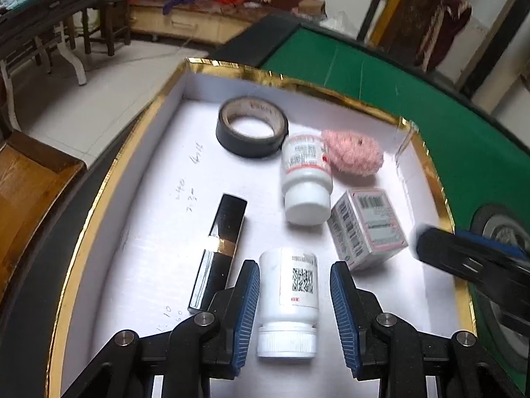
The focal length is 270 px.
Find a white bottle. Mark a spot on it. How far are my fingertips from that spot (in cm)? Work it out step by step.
Where the fingertips would meet: pixel (293, 275), depth ≈ 13.1 cm
White bottle: pixel (308, 183), depth ≈ 16.8 cm
Ahead = object depth - fingertip depth = 16.8 - 13.1 = 3.7 cm
Right of the fingertips ≈ 0.9 cm
Down from the fingertips ≈ -4.9 cm
Distance = sqrt(ahead^2 + right^2 + down^2) = sqrt(3.7^2 + 0.9^2 + (-4.9)^2) = 6.2 cm
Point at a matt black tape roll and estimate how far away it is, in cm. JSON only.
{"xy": [254, 147], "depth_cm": 19.6}
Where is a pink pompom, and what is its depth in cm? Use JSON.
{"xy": [353, 153], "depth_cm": 20.5}
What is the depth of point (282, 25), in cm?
41.0
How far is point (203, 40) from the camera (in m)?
1.616
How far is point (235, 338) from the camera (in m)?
0.072
